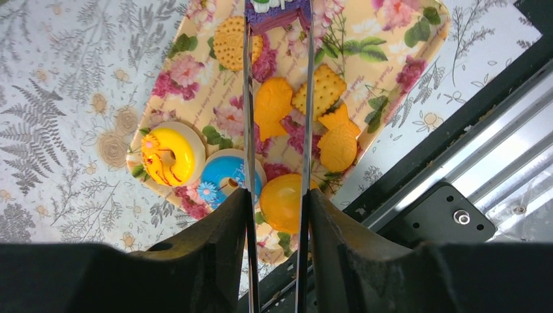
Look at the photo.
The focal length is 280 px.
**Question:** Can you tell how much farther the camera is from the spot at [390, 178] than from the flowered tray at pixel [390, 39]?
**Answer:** 4.0cm

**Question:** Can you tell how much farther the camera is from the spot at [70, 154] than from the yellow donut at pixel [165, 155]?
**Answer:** 6.2cm

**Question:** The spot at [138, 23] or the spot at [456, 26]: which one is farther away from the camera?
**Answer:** the spot at [138, 23]

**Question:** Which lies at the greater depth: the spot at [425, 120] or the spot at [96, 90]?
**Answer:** the spot at [96, 90]

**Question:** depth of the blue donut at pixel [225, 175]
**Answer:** 27.3cm

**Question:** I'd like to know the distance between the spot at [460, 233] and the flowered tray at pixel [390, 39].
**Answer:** 19.4cm

